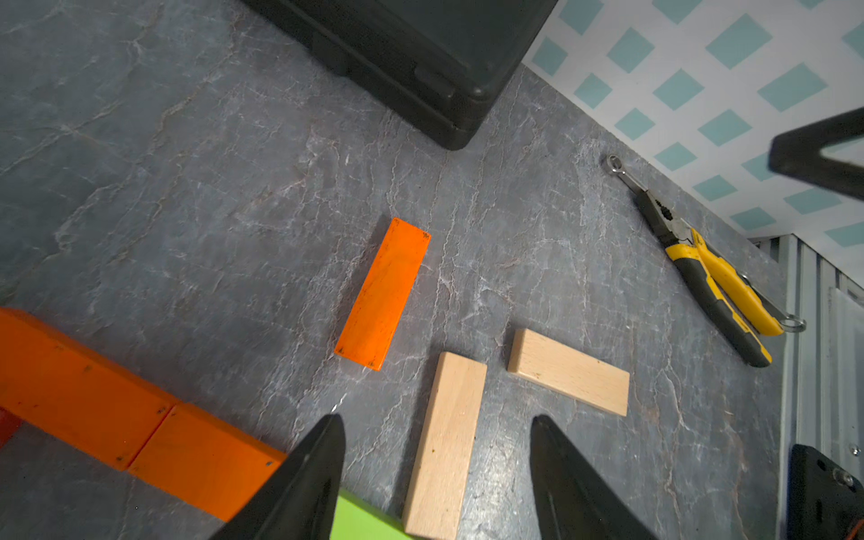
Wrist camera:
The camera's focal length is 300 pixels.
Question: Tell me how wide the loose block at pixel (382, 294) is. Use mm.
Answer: 29 mm

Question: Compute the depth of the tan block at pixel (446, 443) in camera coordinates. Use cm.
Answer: 17.8 cm

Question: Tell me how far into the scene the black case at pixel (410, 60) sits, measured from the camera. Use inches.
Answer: 8.0 in

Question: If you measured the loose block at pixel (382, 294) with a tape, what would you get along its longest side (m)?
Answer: 0.089 m

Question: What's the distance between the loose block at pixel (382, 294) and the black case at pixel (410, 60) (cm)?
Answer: 14.8 cm

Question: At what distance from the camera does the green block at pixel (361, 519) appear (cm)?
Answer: 15.6 cm

